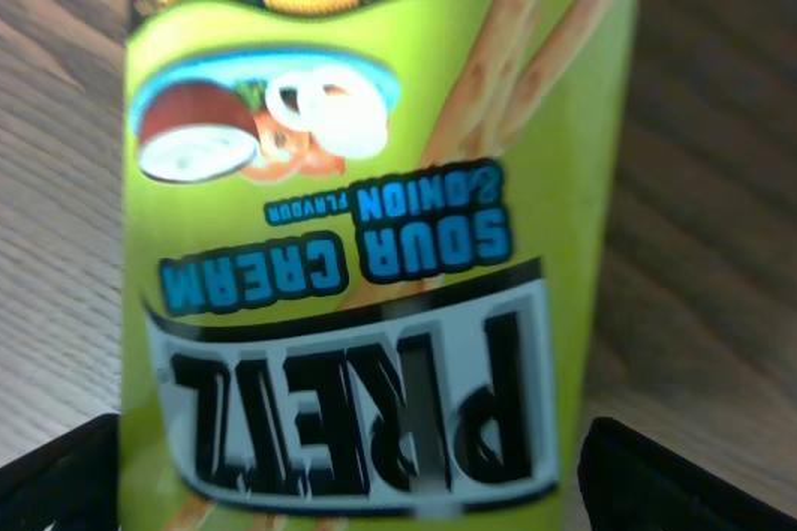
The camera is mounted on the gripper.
Q1. Find the offset of the pretzel packet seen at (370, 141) from the fingertip point, expressed in the gripper frame. In metres, please.
A1. right 0.004 meters, then up 0.058 meters, then back 0.001 meters

